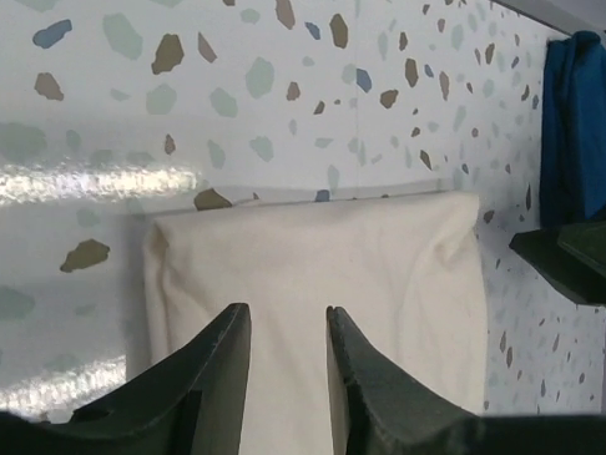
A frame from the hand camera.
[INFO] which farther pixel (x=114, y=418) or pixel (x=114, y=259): pixel (x=114, y=259)
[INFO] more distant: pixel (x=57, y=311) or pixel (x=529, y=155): pixel (x=529, y=155)
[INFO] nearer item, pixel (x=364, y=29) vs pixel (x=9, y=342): pixel (x=9, y=342)
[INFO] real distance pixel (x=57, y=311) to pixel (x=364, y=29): 0.227 m
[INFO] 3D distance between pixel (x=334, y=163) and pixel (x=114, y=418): 0.230 m
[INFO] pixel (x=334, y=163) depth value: 0.284 m
